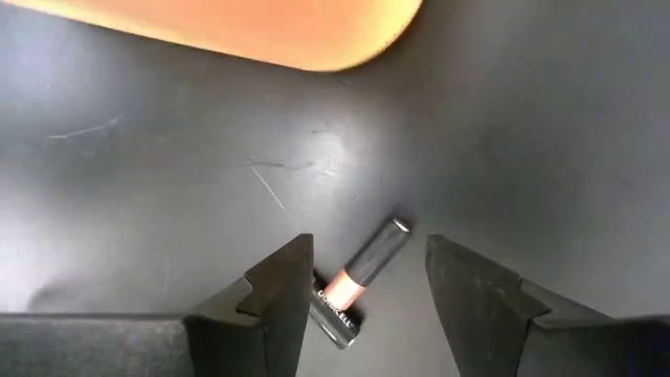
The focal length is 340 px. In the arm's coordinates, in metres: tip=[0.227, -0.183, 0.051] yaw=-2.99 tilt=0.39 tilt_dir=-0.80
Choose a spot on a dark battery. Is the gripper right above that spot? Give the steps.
Dark battery: at (364, 274)
Going straight down, the gripper lands at: (384, 230)
Gap right in the picture ≈ -0.008 m
Gap up in the picture ≈ -0.021 m
Picture right, in the arm's axes = (cos(yaw), sin(yaw)) = (cos(-2.99), sin(-2.99)) = (-0.989, -0.151)
Picture up, in the arm's axes = (-sin(yaw), cos(yaw)) = (0.151, -0.989)
Move = gap right * picture right + gap up * picture up = -0.008 * (-0.989, -0.151) + (-0.021) * (0.151, -0.989) = (0.005, 0.022) m
Target = tip + move = (0.227, -0.183) + (0.005, 0.022) = (0.232, -0.161) m
Length of the move = sqrt(0.005^2 + 0.022^2) = 0.023 m
Lined up (within 0.02 m)? 0.023 >= 0.02, so no
